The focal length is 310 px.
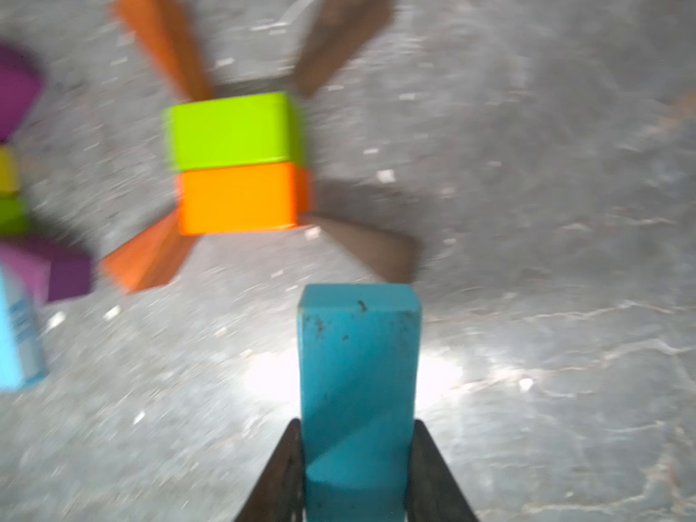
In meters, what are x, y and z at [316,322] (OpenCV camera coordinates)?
(-0.007, 0.013, 0.072)

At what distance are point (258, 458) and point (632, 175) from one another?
26.1cm

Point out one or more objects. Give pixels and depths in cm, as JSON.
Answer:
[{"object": "blue bar", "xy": [356, 388], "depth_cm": 7.5}]

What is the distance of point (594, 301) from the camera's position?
146 mm

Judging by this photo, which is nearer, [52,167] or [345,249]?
[345,249]

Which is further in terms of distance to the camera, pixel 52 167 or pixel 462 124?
pixel 52 167

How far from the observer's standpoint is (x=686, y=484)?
0.146 metres

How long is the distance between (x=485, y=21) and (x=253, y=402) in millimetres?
242

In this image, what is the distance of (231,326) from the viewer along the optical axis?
0.660 feet

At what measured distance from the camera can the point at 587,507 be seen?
0.521ft

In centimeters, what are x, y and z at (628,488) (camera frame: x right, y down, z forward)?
(14.7, 11.0, 15.2)

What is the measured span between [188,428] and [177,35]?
0.746 ft

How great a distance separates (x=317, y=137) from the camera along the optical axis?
0.564 ft

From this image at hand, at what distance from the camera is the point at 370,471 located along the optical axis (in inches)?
3.15

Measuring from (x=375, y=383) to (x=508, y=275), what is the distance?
114mm

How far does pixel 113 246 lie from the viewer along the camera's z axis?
21.6 centimetres

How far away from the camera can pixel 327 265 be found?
0.590 feet

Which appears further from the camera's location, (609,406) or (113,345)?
(113,345)
